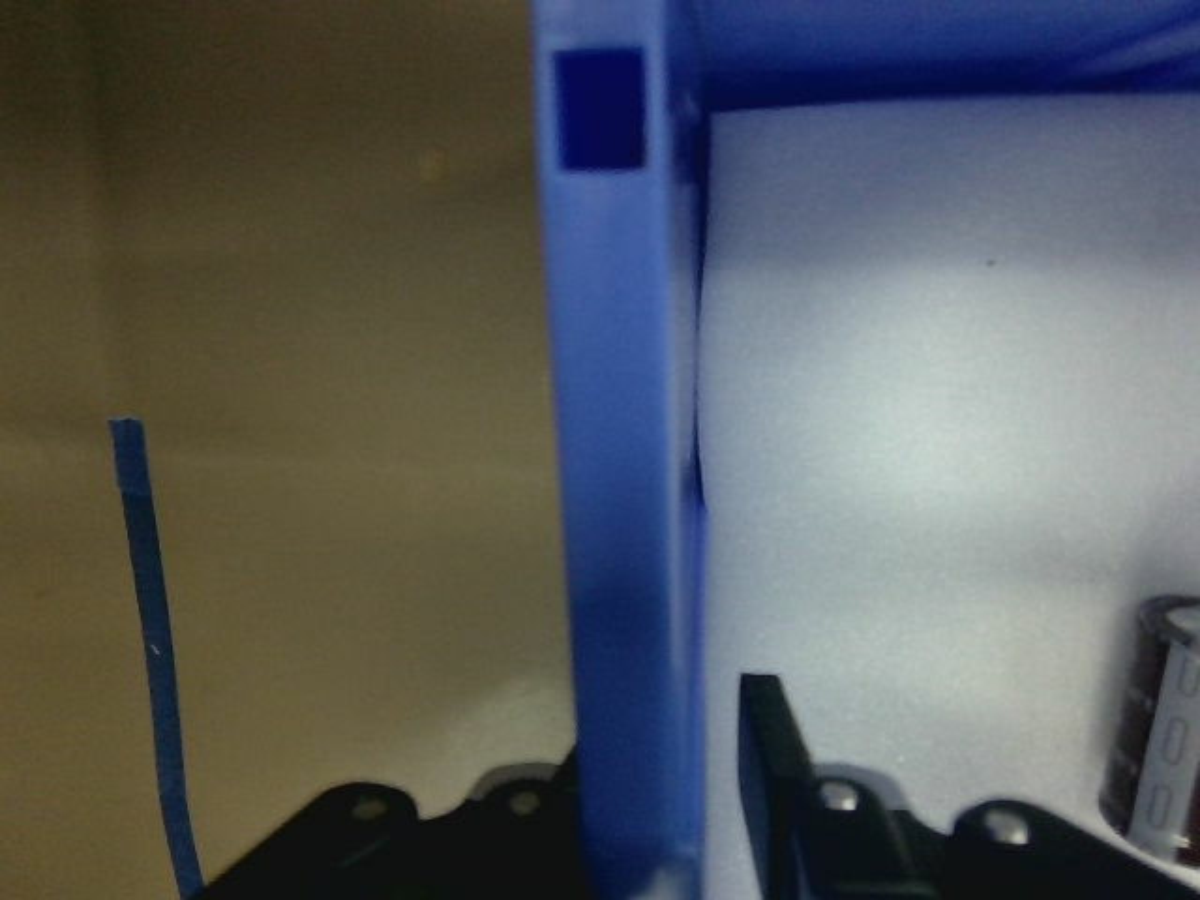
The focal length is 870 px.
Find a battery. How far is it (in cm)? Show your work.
Location: (1148, 797)
Edge pixels: (1150, 600), (1150, 852)
Apparent size = 852 − 600 = 252 px
Physical size ≈ 6.0 cm
Depth = focal length × physical size / apparent size = 870 × 6.0 / 252 = 20.7 cm
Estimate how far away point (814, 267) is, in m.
0.21
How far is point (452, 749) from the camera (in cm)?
25.9
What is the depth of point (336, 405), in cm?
23.6
